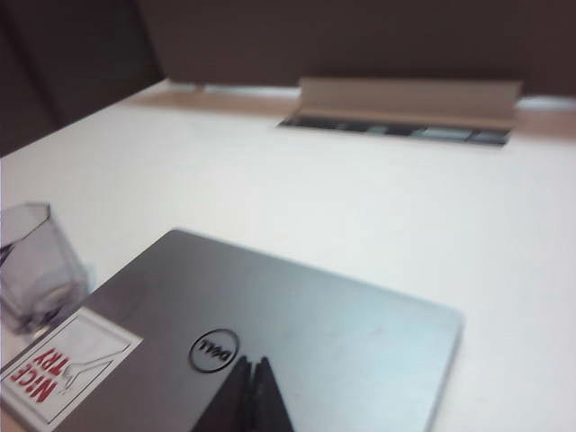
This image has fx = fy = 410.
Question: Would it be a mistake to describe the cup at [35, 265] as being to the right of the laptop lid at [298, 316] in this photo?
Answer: Yes.

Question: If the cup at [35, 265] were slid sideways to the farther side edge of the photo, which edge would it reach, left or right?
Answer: Right.

